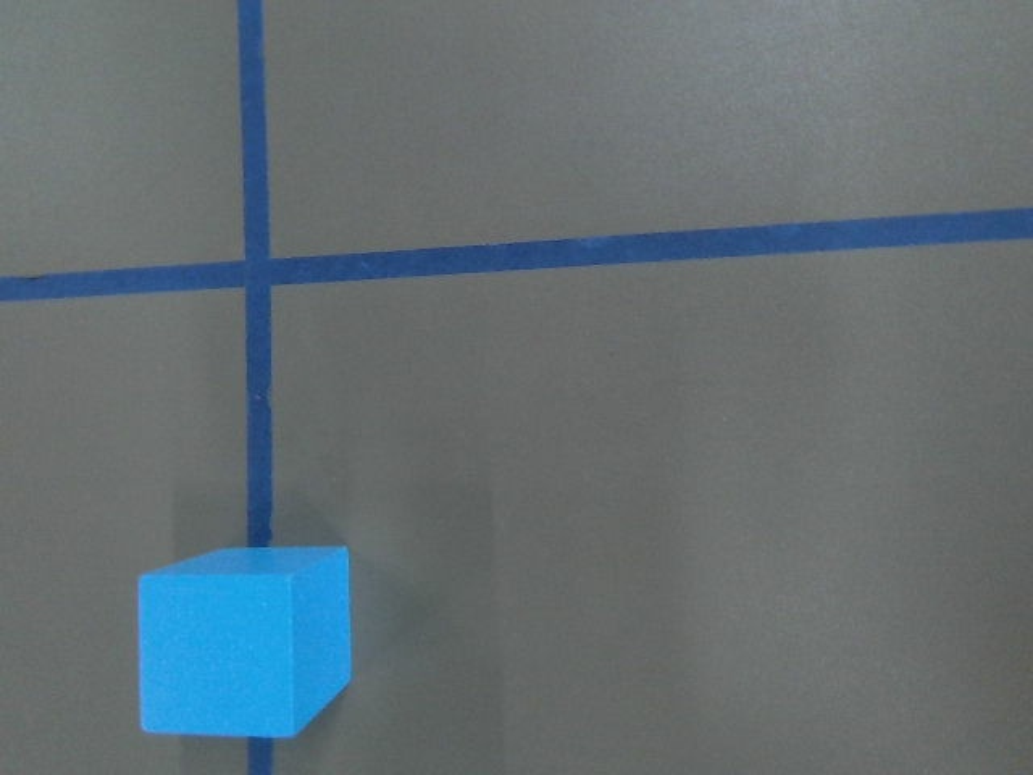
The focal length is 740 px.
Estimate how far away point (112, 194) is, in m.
0.29
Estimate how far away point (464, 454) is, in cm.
26.6
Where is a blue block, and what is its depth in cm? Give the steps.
Location: (246, 628)
Opposite edges: (139, 642), (349, 642)
Size in pixels = 349 − 139 = 210 px
True size ≈ 6.7 cm
Depth = focal length × true size ÷ size in pixels = 740 × 6.7 ÷ 210 = 23.6 cm
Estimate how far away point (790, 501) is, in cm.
25.0
